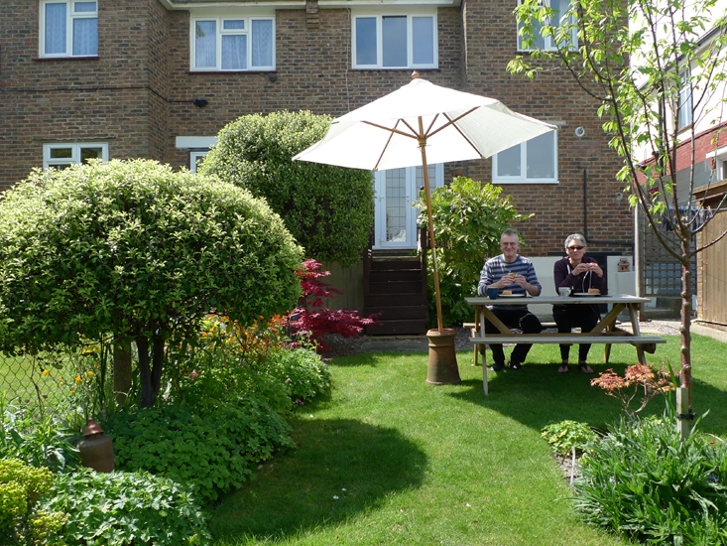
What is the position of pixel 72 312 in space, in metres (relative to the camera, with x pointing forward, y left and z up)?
(3.32, 1.67, -0.22)

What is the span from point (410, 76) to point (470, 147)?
6817 millimetres

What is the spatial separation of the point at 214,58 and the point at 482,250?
7.44 meters

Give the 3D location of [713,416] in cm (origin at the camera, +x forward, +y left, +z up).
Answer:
(435, -263, -108)

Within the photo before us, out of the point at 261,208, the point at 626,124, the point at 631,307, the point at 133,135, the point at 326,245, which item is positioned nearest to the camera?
the point at 626,124

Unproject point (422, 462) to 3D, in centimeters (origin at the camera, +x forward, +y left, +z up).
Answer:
(365, -37, -119)

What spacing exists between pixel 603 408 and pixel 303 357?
2759 millimetres

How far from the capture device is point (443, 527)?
9.25 ft

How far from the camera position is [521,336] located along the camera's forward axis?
524 cm

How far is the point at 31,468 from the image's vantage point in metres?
2.33

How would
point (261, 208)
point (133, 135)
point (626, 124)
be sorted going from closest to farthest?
point (626, 124) → point (261, 208) → point (133, 135)

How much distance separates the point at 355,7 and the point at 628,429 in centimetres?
1158

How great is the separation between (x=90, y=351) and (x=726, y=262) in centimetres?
830

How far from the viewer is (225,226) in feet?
12.0

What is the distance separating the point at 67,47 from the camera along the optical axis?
11.9 meters

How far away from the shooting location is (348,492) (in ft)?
10.7

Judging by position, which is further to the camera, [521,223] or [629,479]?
[521,223]

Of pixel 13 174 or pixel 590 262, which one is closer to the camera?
pixel 590 262

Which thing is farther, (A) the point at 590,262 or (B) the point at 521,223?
(B) the point at 521,223

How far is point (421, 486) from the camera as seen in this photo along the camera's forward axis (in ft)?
10.8

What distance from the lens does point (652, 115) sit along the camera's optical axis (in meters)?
2.79

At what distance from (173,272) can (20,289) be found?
82 centimetres

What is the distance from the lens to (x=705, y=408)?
459cm
